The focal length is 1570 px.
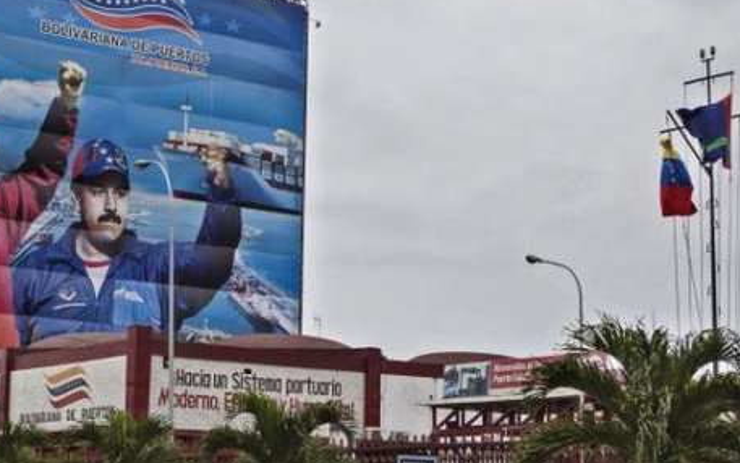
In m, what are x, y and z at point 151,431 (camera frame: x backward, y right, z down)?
(-25.90, -3.62, 3.32)

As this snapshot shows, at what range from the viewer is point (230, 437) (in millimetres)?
22726

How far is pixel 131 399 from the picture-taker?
4560 cm

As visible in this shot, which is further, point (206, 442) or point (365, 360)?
point (365, 360)

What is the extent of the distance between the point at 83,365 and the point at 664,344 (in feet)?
108

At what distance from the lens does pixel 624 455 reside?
17.2 m

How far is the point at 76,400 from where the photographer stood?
1878 inches

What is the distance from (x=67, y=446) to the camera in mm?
27908

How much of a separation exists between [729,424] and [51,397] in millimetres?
34456

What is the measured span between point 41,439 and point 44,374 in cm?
2058

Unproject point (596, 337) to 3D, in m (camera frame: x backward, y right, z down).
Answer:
(-17.54, 2.53, 1.19)

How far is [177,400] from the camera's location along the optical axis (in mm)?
46422

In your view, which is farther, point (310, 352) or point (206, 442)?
point (310, 352)

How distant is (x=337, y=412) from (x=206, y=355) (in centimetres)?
2586

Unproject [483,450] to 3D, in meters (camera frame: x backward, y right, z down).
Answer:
(-20.55, 1.49, 2.88)

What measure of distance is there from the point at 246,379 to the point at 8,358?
8.21 meters

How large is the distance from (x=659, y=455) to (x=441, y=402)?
34249 mm

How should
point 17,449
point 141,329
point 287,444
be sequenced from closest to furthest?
point 287,444 < point 17,449 < point 141,329

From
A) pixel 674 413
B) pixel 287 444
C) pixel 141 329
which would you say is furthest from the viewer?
pixel 141 329

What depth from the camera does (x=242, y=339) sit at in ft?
197

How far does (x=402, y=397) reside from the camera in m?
53.8

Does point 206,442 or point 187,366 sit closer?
point 206,442

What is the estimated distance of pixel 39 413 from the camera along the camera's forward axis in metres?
48.9
